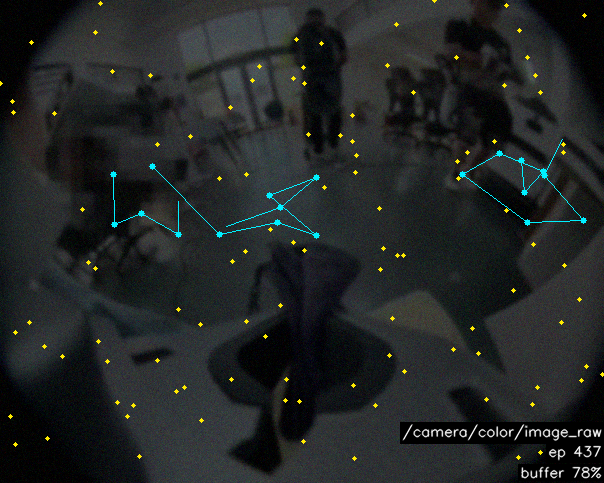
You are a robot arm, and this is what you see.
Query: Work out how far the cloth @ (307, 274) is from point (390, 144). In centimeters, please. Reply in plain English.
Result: 246.7 cm
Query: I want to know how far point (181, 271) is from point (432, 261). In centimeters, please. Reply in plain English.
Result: Estimated: 136.8 cm.
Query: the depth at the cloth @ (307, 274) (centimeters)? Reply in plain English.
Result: 9.6 cm.
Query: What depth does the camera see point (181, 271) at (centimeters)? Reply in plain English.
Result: Maybe 69.6 cm.
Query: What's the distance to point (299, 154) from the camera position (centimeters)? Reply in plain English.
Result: I'd say 167.2 cm.
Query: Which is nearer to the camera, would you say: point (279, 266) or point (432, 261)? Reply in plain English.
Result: It looks like point (279, 266) is nearer.
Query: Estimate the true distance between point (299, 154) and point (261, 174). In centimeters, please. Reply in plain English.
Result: Estimated: 63.1 cm.
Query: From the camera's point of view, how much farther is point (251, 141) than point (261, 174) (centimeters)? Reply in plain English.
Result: About 139.5 cm.
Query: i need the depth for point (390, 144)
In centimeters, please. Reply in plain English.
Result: Its depth is about 169.2 cm.
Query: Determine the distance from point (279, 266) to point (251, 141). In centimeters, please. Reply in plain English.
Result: Around 364.0 cm, point to point.
